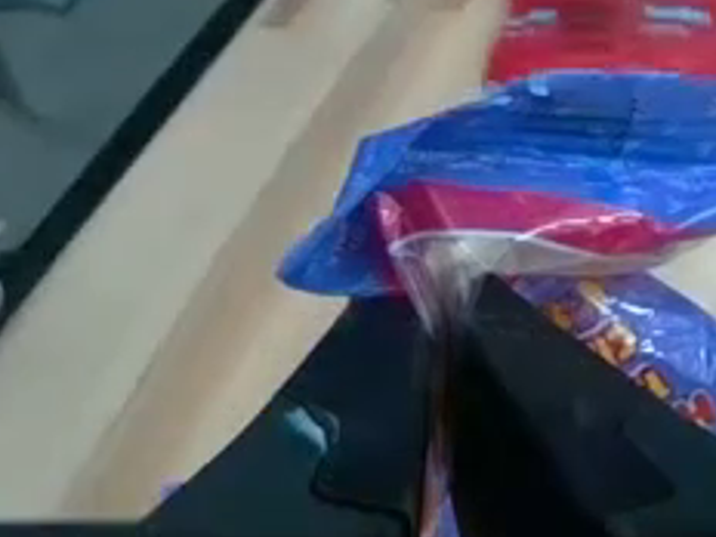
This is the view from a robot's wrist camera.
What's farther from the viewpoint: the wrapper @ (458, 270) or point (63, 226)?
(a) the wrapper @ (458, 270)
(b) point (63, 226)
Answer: b
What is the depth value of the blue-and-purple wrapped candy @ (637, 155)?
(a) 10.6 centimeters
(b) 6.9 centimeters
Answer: a
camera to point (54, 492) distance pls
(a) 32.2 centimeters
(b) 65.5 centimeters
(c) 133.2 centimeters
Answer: a
